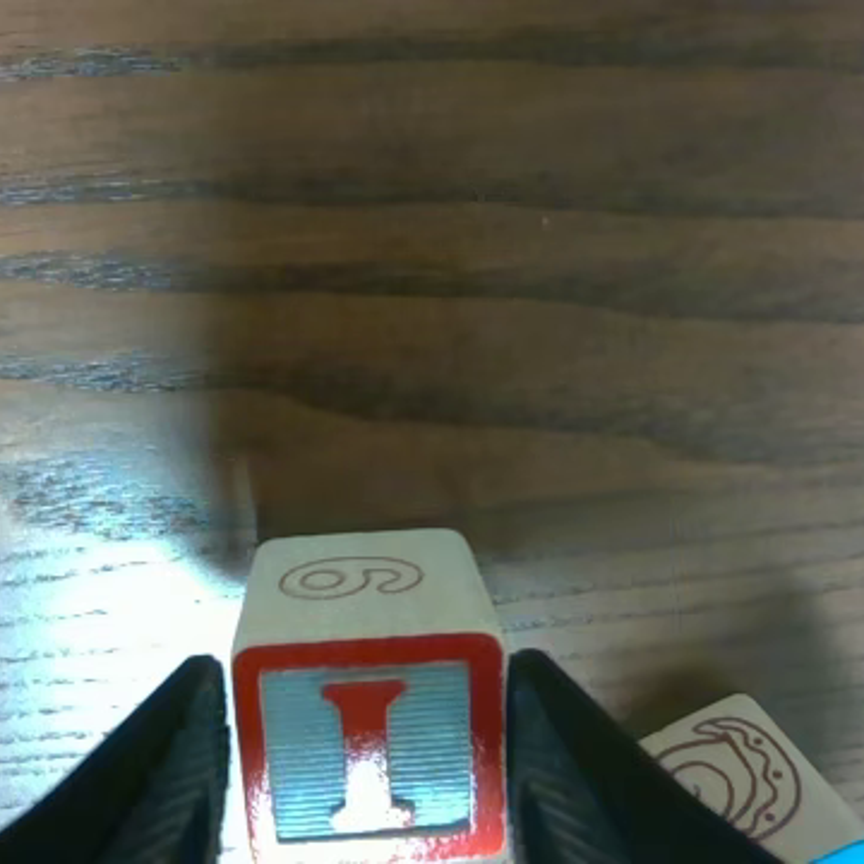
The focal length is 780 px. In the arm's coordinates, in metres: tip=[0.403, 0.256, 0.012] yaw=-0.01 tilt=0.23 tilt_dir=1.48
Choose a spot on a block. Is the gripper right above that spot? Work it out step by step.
Block: pixel (370, 656)
Spot straight below the gripper: (353, 714)
Offset right in the image ≈ 0.002 m
Offset up in the image ≈ 0.012 m
Image right, in the arm's axes = (cos(yaw), sin(yaw)) = (cos(-0.01), sin(-0.01)) = (1.000, -0.010)
Image up, in the arm's axes = (-sin(yaw), cos(yaw)) = (0.010, 1.000)
Move = offset right * image right + offset up * image up = 0.002 * (1.000, -0.010) + 0.012 * (0.010, 1.000) = (0.002, 0.012) m
Target = tip + move = (0.403, 0.256) + (0.002, 0.012) = (0.405, 0.268) m
Distance to move = sqrt(0.002^2 + 0.012^2) = 0.012 m
Lined up (within 0.02 m)? 0.012 < 0.02, so yes
